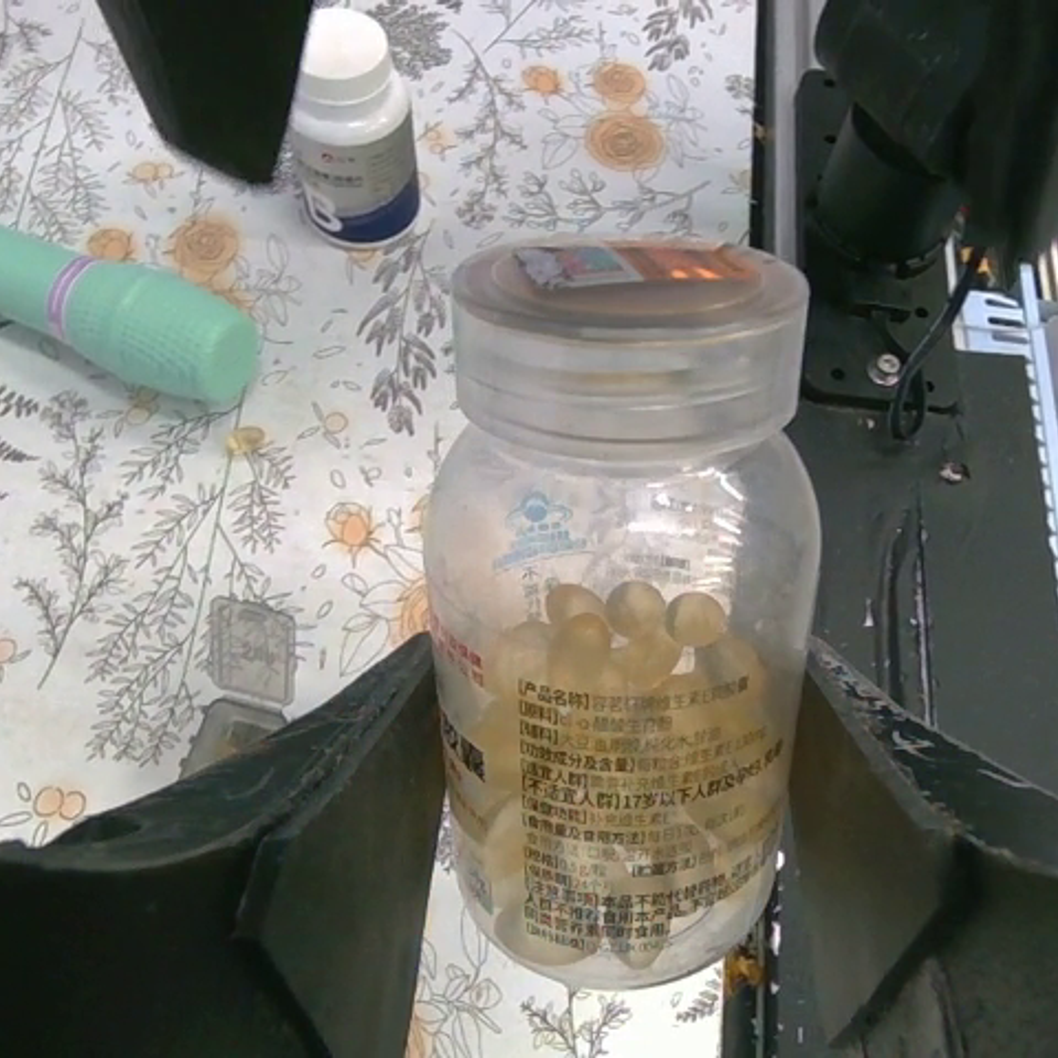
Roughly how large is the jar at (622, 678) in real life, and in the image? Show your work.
True span ≈ 9.7 cm
Edge pixels: (622, 243), (622, 986)
Span in the image = 986 - 243 = 743 px
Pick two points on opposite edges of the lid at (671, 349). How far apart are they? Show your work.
True span ≈ 3.6 cm
Edge pixels: (455, 349), (801, 349)
Span in the image = 801 - 455 = 346 px
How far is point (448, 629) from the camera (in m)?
0.11
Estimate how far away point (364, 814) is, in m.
0.10
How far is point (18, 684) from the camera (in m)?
0.33
